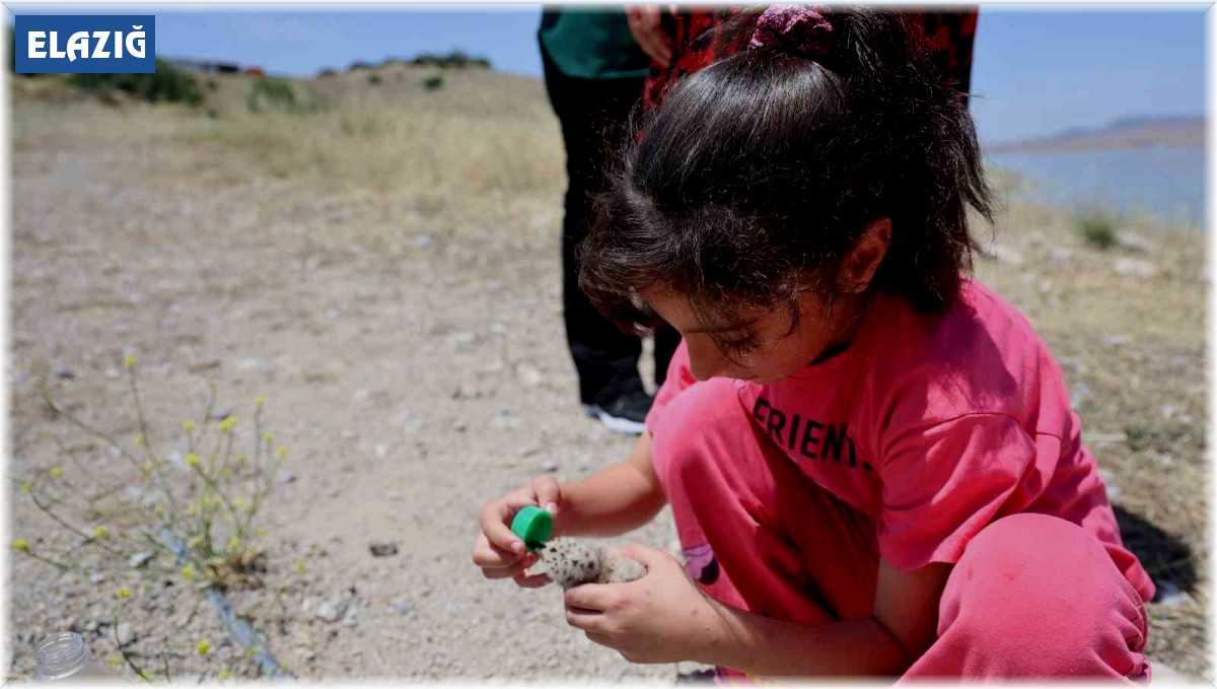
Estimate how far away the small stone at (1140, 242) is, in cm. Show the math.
Edges: (1117, 238), (1157, 248)
True size ≈ 22.3 cm
Size in pixels = √((1157 - 1117)² + (248 - 238)²) = 41 px
Focal length ≈ 910 px
Distance from the camera = focal length × true size / size in pixels = 910 × 22.3 / 41 = 495.0 cm
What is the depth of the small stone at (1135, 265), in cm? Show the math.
Edges: (1112, 264), (1158, 270)
True size ≈ 21.1 cm
Size in pixels = √((1158 - 1112)² + (270 - 264)²) = 46 px
Distance from the camera = focal length × true size / size in pixels = 910 × 21.1 / 46 = 417.4 cm
